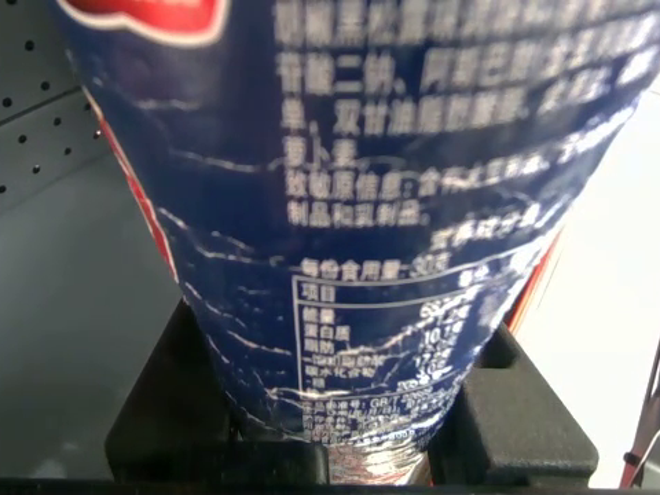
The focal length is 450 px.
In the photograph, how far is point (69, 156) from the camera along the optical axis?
0.298 m

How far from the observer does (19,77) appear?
24.4cm

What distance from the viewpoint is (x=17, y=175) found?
10.65 inches

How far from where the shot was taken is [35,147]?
27.2 centimetres

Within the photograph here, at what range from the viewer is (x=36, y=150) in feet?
0.900

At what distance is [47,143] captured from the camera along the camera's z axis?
10.98 inches

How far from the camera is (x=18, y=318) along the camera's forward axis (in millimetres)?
271
